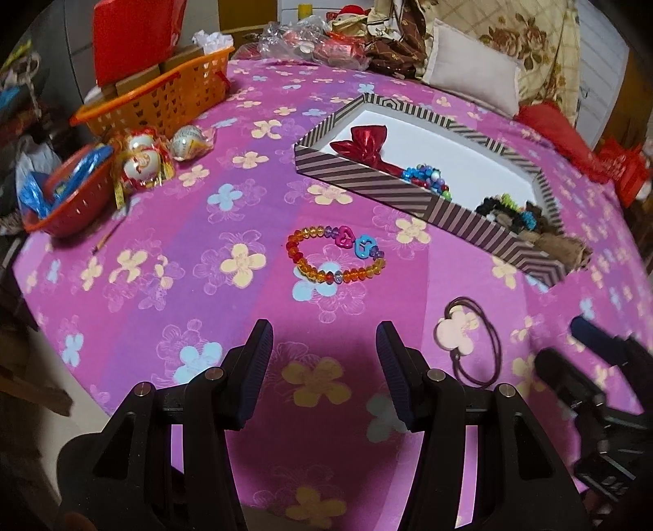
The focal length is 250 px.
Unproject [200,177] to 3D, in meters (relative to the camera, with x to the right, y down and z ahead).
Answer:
(-0.147, -0.108, 0.263)

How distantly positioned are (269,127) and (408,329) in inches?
12.33

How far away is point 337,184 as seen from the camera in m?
0.252

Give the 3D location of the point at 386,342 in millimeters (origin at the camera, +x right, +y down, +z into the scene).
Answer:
(27, 32, 103)

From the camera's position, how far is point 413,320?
179 millimetres

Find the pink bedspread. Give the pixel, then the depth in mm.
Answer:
[204,229], 219 mm

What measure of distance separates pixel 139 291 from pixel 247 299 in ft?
0.348

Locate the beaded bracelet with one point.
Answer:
(334, 259)

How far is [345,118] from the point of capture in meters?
0.317

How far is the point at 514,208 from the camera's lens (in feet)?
0.757

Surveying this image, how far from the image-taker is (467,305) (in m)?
0.186

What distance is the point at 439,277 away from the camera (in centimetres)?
20.1

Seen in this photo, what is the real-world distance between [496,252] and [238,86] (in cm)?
58.9

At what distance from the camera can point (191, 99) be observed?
32.7cm

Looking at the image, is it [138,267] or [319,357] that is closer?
[319,357]

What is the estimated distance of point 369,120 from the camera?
346mm

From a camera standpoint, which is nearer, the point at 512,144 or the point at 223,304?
the point at 223,304

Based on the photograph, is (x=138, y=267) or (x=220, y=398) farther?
(x=138, y=267)

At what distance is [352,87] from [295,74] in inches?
7.58
